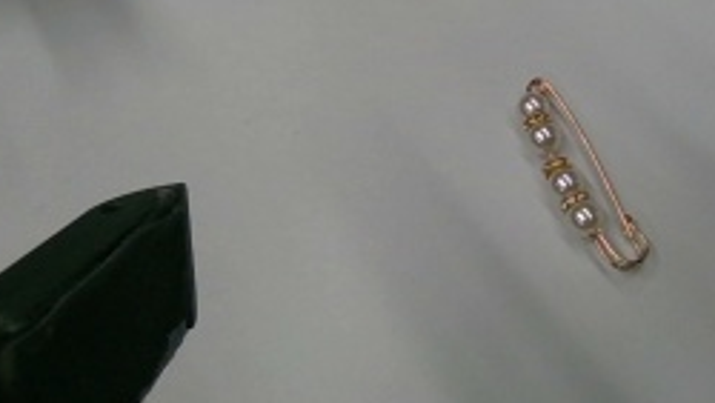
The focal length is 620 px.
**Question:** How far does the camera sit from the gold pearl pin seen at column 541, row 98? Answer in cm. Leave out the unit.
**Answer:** 21.9

